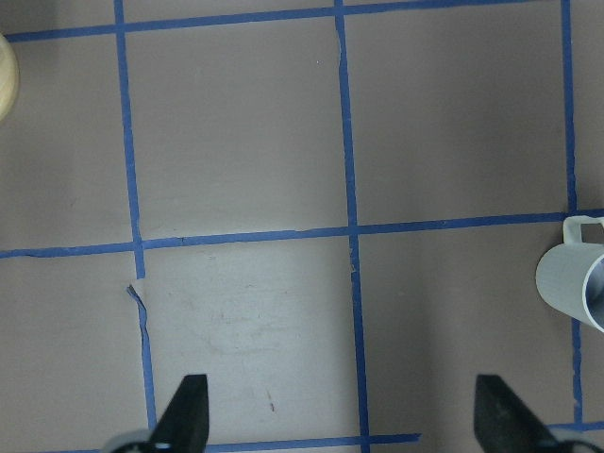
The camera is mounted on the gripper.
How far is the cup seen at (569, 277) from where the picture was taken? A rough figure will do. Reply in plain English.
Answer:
Approximately 41 centimeters.
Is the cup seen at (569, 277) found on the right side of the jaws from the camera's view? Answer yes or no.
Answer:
yes
